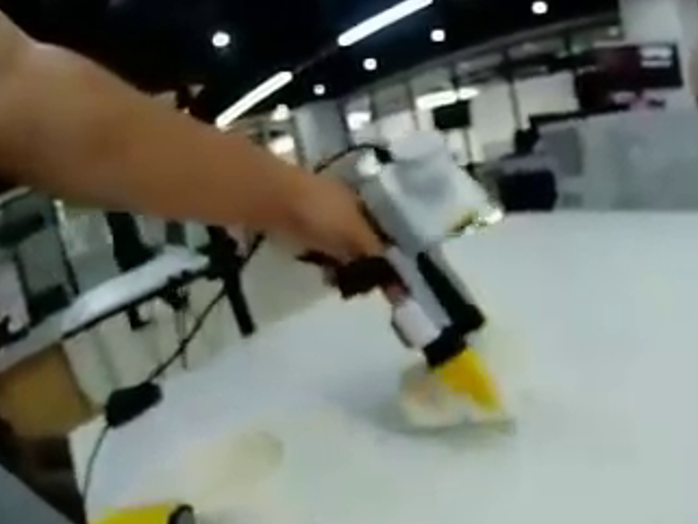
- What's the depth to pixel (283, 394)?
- 0.52 m
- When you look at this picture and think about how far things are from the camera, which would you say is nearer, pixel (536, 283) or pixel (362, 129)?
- pixel (536, 283)
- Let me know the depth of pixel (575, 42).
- 4.73 m
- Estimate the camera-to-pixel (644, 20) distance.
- 3.75 m
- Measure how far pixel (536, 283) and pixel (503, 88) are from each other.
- 5.50 m
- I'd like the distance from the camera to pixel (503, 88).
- 5.38 m
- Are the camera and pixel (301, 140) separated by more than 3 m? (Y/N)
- Y
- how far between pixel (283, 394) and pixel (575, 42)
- 5.81 m
